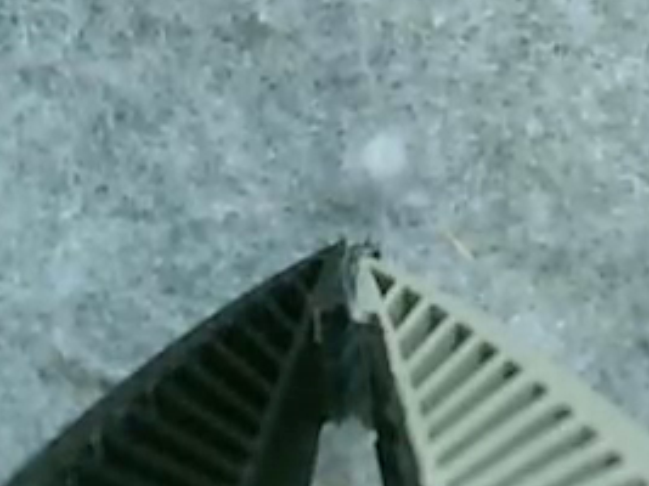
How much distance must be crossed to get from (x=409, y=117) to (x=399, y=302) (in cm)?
2.6

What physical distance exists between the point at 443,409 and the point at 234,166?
4.7 centimetres

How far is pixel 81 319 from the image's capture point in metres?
0.137

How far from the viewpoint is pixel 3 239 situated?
138 millimetres

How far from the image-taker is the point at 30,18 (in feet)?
0.452

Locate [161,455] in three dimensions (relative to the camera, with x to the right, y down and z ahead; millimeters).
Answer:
(-14, 18, 98)

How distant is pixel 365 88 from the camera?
5.26 inches

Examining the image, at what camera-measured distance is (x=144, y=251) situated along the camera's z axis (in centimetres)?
13.6

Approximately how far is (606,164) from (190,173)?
5.1 cm

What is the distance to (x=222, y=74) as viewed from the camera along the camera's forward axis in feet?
0.444

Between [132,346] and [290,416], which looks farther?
[132,346]

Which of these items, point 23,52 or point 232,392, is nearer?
point 232,392

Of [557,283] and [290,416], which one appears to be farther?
[557,283]

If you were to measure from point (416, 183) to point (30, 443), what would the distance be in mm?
56

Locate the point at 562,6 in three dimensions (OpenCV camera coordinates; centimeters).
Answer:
(2.9, -2.9, 13.2)

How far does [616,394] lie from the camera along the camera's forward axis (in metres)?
0.134

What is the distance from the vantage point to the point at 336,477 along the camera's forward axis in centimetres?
13.5

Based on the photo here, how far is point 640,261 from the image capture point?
13.3 centimetres

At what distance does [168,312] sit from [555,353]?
0.047m

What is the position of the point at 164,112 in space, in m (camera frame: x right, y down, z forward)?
(-0.020, -0.016, 0.136)

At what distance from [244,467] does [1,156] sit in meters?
0.060
